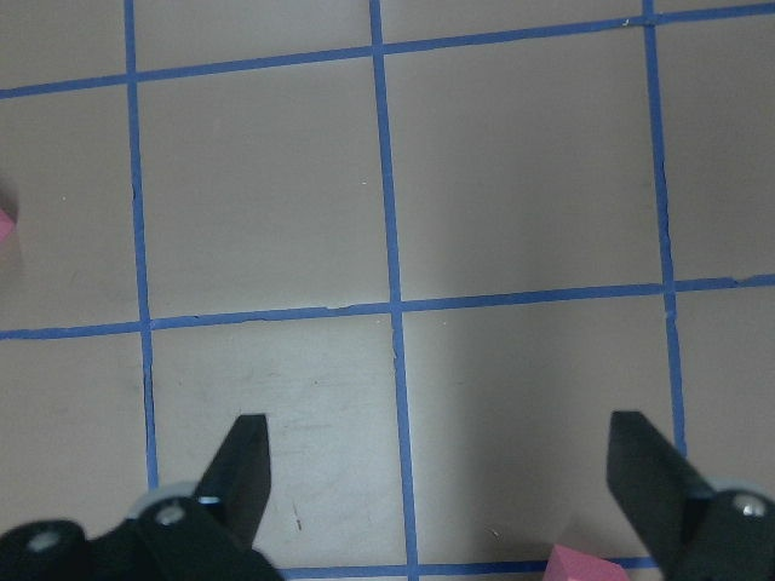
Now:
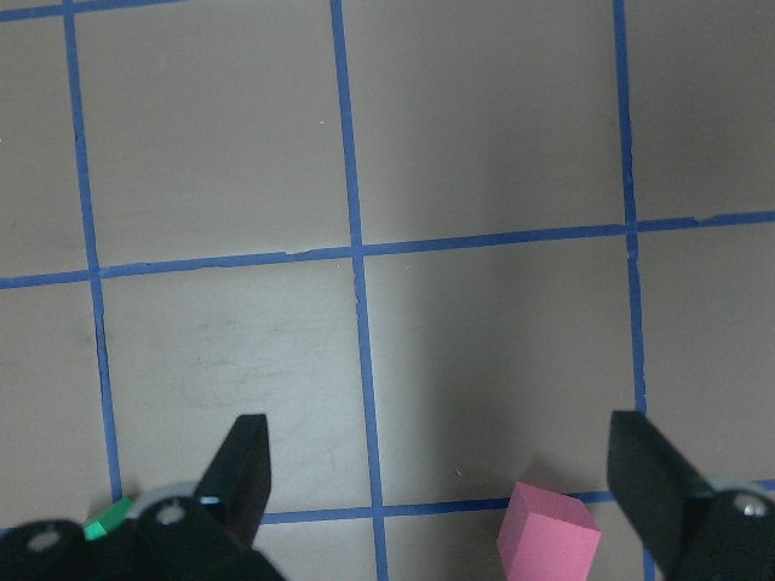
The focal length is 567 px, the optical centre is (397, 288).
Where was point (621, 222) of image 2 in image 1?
[659, 281]
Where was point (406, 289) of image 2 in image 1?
[443, 345]
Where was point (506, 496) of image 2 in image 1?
[544, 559]
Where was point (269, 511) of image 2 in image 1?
[304, 564]
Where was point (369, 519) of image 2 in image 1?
[405, 577]
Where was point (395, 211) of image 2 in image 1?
[433, 268]
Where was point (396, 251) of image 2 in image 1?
[434, 307]
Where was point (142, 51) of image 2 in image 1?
[198, 118]
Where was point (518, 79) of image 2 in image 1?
[555, 143]
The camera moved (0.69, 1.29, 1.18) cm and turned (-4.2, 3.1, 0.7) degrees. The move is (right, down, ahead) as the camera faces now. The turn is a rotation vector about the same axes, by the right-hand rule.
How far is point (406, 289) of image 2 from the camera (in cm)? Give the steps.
Match in image 1: (443, 345)
Lens distortion: small
With the camera's turn undone = (443, 345) rotated by (4.2, -3.1, -0.7) degrees = (413, 303)
Parallax in y = 303 - 289 = 14 px
Pixels from centre = 303 - 288 = 15 px
Depth = (focal length × move down - pixels from centre × move ahead) / parallax = (567 × 1.29 - 15 × 1.18) / 14 = (731.43 - 17.7) / 14 = 713.73 / 14 = 51.0 cm
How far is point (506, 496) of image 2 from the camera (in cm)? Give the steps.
Match in image 1: (544, 559)
Lens distortion: small
With the camera's turn undone = (544, 559) rotated by (4.2, -3.1, -0.7) degrees = (511, 505)
Parallax in y = 505 - 496 = 9 px, too small to triangulate
Depth ≈ 50.6 cm
